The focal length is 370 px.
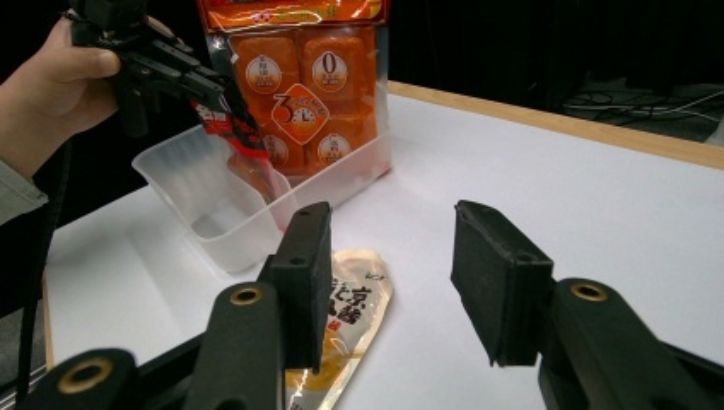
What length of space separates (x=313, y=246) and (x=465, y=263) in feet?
0.130

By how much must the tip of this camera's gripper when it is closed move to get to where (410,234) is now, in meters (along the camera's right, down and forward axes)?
(0.035, 0.020, 0.219)

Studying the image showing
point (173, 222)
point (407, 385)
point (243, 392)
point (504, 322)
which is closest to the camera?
point (243, 392)

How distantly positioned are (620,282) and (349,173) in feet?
0.779

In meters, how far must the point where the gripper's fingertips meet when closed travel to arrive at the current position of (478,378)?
0.157

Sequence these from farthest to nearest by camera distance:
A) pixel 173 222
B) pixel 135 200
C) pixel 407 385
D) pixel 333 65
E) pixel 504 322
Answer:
pixel 135 200, pixel 173 222, pixel 333 65, pixel 407 385, pixel 504 322

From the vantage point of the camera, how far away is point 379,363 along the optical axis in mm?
240

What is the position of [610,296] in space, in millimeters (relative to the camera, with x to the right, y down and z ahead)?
(44, 16, 65)

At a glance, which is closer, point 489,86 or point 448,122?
point 448,122

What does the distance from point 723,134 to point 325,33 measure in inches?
64.34

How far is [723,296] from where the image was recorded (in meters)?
0.231

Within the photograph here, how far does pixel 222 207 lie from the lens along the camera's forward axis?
1.387 ft

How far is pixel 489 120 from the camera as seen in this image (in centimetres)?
46.7

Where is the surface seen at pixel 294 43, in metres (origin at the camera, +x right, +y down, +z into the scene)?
(-0.065, -0.157, 0.361)

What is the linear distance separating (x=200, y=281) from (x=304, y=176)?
15.0cm

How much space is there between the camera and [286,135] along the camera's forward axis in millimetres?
393

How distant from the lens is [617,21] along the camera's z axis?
172.9cm

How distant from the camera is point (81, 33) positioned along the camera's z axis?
0.300 m

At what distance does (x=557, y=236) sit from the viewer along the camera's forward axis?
0.295 metres

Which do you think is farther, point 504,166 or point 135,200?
point 135,200

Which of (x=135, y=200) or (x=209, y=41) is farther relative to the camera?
(x=135, y=200)

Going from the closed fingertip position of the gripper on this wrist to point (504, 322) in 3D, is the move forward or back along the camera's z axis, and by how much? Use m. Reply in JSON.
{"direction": "back", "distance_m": 0.038}

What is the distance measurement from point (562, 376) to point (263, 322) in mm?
53

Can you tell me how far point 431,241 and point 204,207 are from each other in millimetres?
258

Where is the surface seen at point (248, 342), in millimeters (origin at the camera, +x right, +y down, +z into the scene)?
(-17, 21, 57)

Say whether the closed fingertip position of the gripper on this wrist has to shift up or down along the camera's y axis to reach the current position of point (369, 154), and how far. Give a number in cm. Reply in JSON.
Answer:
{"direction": "up", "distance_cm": 5.8}

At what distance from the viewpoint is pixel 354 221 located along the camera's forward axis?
14.19 inches
